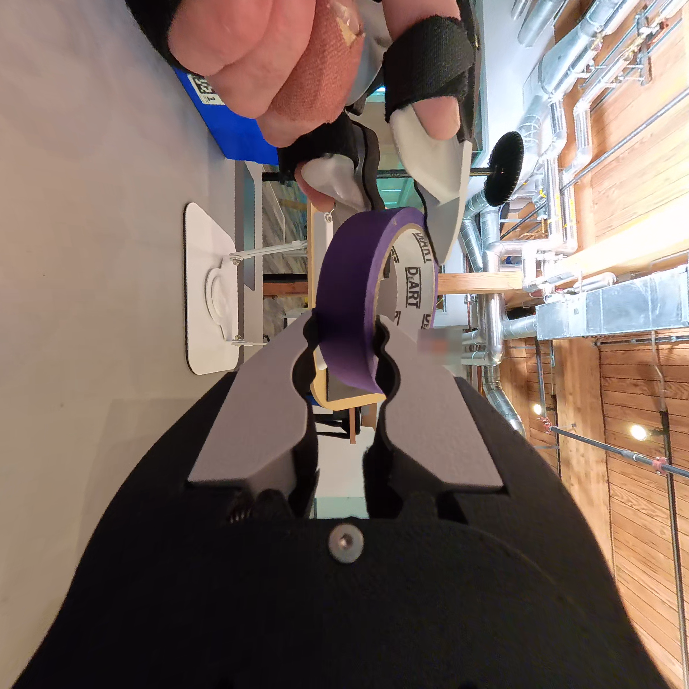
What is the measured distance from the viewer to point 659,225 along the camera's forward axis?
1838 millimetres

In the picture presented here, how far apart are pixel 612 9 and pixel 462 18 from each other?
11.841ft

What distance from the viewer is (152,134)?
30.3 centimetres

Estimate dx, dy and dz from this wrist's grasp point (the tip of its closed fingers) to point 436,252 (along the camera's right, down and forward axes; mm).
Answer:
(49, -35, 2)

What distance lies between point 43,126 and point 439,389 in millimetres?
297

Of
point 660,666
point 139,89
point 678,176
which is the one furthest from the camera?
point 660,666

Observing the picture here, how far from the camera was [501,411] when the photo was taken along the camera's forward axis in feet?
11.033

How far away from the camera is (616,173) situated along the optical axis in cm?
270.4

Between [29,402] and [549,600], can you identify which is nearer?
[549,600]

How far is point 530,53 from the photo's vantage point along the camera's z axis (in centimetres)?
304.2

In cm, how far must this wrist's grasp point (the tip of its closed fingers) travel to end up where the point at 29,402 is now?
20.3

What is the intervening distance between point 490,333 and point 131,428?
340.8cm

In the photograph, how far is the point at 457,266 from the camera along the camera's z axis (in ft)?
13.725

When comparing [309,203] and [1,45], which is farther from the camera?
[309,203]

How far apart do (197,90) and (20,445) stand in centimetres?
42.7

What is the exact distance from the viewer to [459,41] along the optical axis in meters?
0.106

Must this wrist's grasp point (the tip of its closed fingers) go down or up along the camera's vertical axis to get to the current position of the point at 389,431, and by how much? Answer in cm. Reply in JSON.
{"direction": "down", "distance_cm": 3.7}

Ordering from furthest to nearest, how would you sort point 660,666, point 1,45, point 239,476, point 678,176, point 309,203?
point 660,666
point 678,176
point 309,203
point 1,45
point 239,476

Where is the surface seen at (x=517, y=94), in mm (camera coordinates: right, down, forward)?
(1811, -2610, 3023)

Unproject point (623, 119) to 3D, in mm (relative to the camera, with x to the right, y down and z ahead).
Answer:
(2528, -2037, 2619)

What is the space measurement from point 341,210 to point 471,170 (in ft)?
6.854

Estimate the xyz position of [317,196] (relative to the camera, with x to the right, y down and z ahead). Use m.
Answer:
(-0.015, -0.078, 0.153)

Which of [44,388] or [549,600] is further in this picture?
[44,388]

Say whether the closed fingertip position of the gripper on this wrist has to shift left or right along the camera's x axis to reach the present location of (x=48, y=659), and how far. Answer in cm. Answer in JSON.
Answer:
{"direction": "left", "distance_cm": 4.2}

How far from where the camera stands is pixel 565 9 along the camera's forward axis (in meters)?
2.932

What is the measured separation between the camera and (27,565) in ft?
0.573

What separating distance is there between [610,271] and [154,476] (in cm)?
313.4
